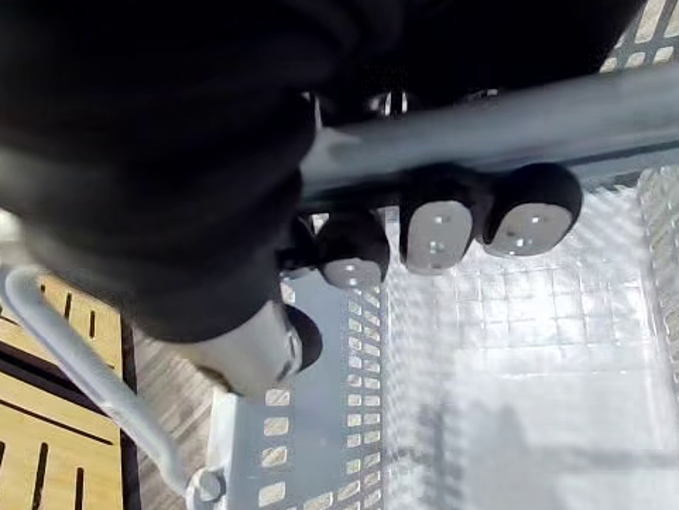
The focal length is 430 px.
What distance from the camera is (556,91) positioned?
76 millimetres

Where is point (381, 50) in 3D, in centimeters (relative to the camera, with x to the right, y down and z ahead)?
(0.6, -3.1, 6.7)

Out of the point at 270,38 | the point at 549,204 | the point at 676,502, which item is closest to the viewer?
the point at 270,38

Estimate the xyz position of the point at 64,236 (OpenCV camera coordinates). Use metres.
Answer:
(-0.035, -0.002, 0.056)

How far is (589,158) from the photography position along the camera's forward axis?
0.082 m

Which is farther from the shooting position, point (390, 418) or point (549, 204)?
point (390, 418)

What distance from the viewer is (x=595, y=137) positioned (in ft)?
0.250

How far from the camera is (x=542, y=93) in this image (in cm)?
7.7

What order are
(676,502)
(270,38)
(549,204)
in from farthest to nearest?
1. (676,502)
2. (549,204)
3. (270,38)

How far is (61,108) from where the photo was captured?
0.045m

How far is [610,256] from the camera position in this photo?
0.292 meters

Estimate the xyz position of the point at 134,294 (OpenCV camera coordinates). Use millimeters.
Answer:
(-30, 6, 64)

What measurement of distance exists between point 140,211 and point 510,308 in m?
0.298

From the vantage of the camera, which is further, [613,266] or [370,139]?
[613,266]

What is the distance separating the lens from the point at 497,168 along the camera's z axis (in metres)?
0.084

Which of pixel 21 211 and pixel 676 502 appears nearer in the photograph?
pixel 21 211

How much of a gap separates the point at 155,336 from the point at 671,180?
0.898 feet

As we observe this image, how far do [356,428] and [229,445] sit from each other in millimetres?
122

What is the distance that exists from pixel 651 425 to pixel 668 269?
0.329ft

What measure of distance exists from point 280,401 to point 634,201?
0.884 feet

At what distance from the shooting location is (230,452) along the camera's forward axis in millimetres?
168

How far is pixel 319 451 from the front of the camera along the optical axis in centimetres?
23.2
